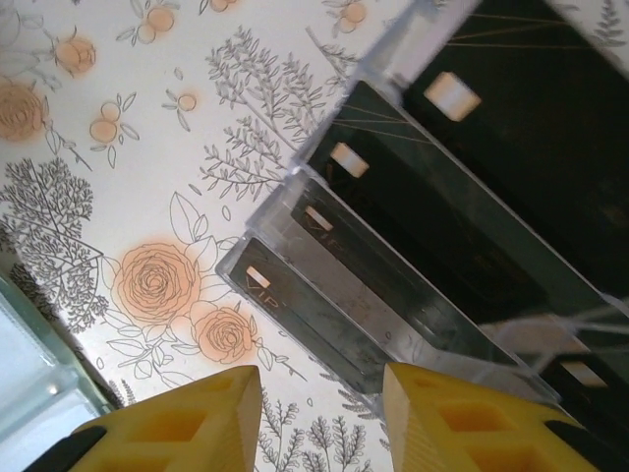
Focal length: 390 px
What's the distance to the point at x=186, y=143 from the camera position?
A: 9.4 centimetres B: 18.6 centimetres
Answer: B
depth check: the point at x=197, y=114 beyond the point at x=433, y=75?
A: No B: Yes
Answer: B
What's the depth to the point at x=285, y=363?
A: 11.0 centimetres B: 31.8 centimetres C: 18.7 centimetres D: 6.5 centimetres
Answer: C
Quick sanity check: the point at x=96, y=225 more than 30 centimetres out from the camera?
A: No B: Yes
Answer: A
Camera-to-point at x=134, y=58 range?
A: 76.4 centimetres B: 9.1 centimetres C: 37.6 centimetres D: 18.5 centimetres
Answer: D
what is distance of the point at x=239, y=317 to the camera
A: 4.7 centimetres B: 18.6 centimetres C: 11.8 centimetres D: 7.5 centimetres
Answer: B
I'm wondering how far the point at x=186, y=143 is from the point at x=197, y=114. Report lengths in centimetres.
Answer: 1.5 centimetres
